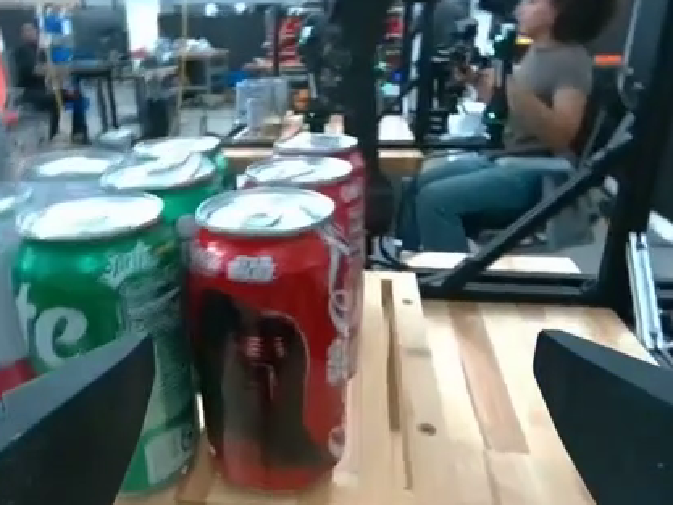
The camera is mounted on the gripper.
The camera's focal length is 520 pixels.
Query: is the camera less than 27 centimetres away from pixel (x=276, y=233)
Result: yes
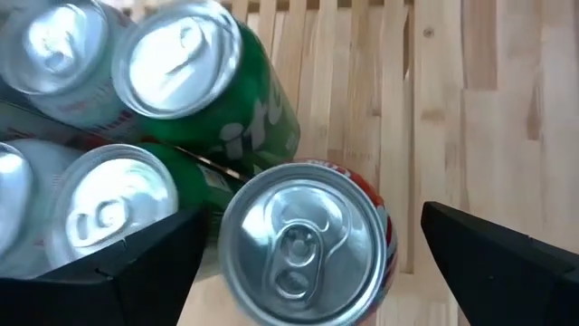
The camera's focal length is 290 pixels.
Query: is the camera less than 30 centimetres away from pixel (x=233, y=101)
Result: yes
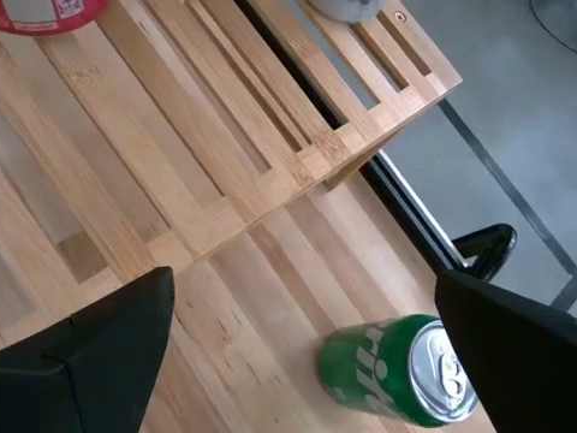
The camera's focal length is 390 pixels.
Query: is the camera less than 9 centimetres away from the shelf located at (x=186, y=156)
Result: no
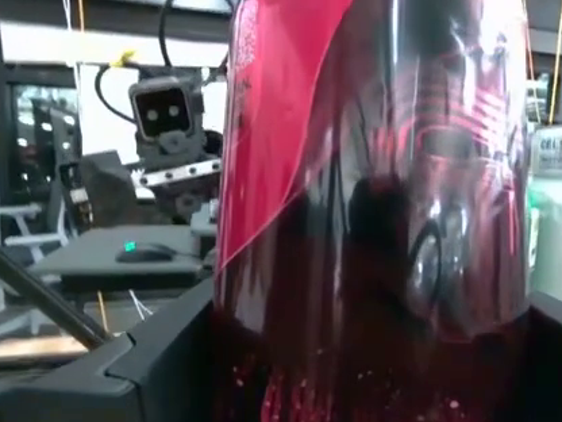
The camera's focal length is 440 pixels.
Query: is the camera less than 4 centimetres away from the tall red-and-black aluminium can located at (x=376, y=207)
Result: no
